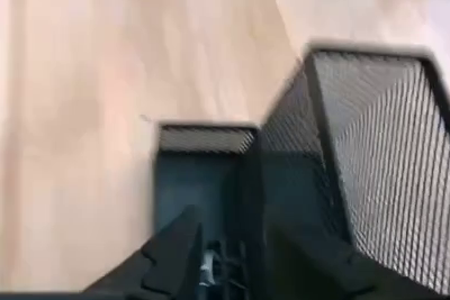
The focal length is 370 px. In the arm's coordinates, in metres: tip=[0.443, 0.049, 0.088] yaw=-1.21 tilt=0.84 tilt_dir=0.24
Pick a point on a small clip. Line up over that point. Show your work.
Small clip: at (218, 271)
Spot straight below the gripper: (192, 270)
Offset right in the image ~ 0.014 m
Offset up in the image ~ -0.001 m
Image right, in the arm's axes = (cos(yaw), sin(yaw)) = (cos(-1.21), sin(-1.21)) = (0.353, -0.936)
Image up, in the arm's axes = (-sin(yaw), cos(yaw)) = (0.936, 0.353)
Move = offset right * image right + offset up * image up = 0.014 * (0.353, -0.936) + (-0.001) * (0.936, 0.353) = (0.004, -0.013) m
Goal = tip + move = (0.443, 0.049) + (0.004, -0.013) = (0.447, 0.036) m
Length of the move = sqrt(0.004**2 + (-0.013)**2) = 0.014 m
Already lined up (within 0.02 m)? 0.014 < 0.02, so yes
